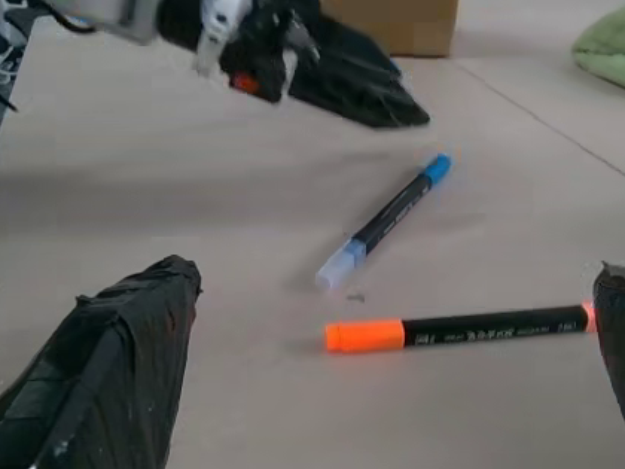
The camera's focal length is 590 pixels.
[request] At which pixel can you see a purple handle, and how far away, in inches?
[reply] Not in the image.
[request] Which is closer: the spot at pixel (43, 367), the spot at pixel (5, 274)?
[reply] The spot at pixel (43, 367).
[request] Estimate, in the real 3D scene, the distance from the spot at pixel (94, 442) to the spot at pixel (534, 313).
[reply] 8.5 inches.
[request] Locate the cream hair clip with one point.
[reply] No cream hair clip in this image.
